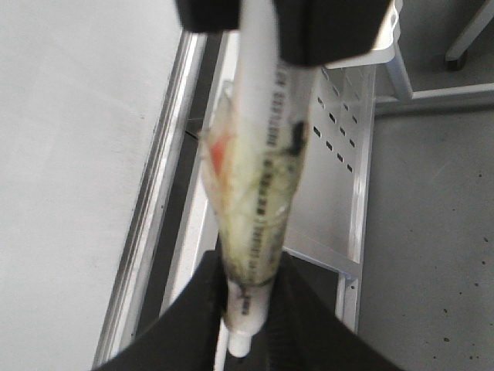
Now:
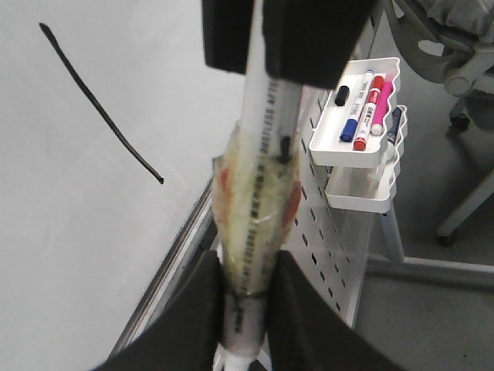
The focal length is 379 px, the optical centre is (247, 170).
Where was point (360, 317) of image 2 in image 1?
[374, 161]
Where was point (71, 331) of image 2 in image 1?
[42, 327]
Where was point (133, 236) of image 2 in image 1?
[84, 196]
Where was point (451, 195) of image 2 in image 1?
[459, 11]
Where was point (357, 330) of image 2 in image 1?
[372, 175]
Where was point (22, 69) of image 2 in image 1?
out of view
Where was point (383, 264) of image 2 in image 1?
[391, 105]
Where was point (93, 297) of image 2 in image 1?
[55, 282]
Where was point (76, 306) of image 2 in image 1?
[36, 301]
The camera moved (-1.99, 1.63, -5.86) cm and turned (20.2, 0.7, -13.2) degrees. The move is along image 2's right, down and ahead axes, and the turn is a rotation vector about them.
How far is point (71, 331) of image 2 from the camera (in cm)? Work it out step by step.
In image 1: (42, 327)
Lens distortion: small
Without the rotation = (42, 327) rotated by (-20.2, -0.7, 13.2) degrees = (-66, 449)
Shift in x = -66 - 71 = -137 px
Pixels from centre = -66 - 247 = -313 px
Depth = (focal length * move right - pixels from centre * move ahead) / shift = (379 * (-1.99) - (-313) * (-5.86)) / (-137) = (-754.21 - 1834.18) / (-137) = -2588.39 / (-137) = 18.9 cm
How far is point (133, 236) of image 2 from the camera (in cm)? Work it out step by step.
In image 1: (84, 196)
Lens distortion: small
Without the rotation = (84, 196) rotated by (-20.2, -0.7, 13.2) degrees = (48, 295)
Shift in x = 48 - 133 = -85 px
Pixels from centre = 48 - 247 = -199 px
Depth = (focal length * move right - pixels from centre * move ahead) / shift = (379 * (-1.99) - (-199) * (-5.86)) / (-85) = (-754.21 - 1166.14) / (-85) = -1920.35 / (-85) = 22.6 cm
